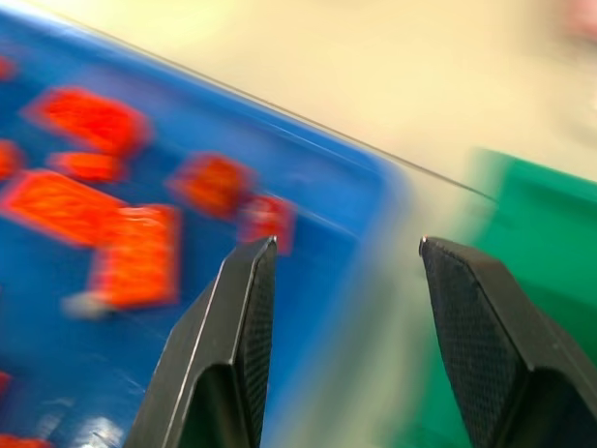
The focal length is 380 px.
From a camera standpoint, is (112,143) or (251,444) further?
(112,143)

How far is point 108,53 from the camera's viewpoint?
0.289m

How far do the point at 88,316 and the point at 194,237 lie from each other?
68 millimetres

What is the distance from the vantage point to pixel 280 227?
21.2cm

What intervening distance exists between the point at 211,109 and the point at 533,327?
23.7cm

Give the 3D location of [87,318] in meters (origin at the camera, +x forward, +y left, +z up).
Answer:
(0.194, 0.109, -0.049)

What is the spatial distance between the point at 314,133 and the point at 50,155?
170 mm

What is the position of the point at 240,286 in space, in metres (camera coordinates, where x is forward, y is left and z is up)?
(0.070, 0.011, -0.012)

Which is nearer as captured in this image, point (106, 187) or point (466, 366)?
point (466, 366)

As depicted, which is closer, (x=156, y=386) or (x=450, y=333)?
(x=156, y=386)

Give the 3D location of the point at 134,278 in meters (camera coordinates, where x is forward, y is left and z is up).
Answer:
(0.189, 0.082, -0.027)

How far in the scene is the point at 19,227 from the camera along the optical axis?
21.6 cm

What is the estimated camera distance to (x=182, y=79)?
0.274 m

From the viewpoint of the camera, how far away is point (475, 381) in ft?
0.231

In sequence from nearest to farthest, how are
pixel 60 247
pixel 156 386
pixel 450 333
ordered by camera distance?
pixel 156 386 < pixel 450 333 < pixel 60 247

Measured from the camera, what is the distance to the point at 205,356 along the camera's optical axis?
59 mm

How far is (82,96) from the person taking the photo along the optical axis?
25.7 centimetres

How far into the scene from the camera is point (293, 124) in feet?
0.818

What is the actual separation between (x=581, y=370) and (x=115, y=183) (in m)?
0.239

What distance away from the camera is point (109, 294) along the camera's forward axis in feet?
0.604

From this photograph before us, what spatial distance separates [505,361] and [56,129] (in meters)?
0.282

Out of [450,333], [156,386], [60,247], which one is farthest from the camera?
[60,247]

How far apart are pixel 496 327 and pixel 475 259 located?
17mm
